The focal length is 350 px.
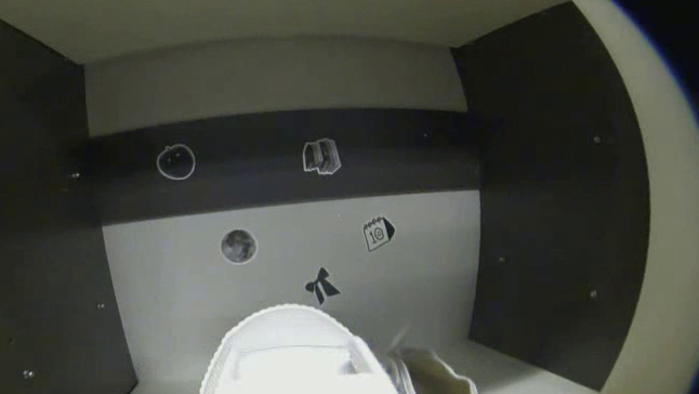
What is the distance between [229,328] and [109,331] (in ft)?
0.440

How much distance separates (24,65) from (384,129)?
363 mm

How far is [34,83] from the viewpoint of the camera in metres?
0.194

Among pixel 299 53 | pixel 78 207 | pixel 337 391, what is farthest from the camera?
pixel 299 53

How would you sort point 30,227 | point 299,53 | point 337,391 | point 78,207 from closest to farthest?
1. point 337,391
2. point 30,227
3. point 78,207
4. point 299,53

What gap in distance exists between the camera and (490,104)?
0.396 m

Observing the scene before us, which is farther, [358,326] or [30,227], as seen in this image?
[358,326]

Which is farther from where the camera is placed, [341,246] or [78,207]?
[341,246]

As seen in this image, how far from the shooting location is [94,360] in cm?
21.9

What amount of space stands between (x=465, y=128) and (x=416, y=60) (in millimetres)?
110

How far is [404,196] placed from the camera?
15.63 inches

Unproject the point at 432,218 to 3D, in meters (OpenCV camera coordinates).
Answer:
(0.101, 0.024, 0.413)

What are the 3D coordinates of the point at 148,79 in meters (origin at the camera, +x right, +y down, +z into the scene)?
(-0.191, -0.151, 0.301)

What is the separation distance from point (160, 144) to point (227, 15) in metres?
0.176

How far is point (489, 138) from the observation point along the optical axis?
0.411 meters

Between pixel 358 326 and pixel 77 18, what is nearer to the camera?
pixel 77 18

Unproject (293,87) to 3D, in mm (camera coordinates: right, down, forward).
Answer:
(-50, -134, 354)

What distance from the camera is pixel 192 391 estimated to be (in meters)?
0.294

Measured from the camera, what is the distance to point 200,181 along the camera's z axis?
321 mm

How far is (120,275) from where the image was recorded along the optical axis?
29.3 cm

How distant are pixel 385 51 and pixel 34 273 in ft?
1.457

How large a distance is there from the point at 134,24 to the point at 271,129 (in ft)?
0.632

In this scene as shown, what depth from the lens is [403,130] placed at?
0.396 meters
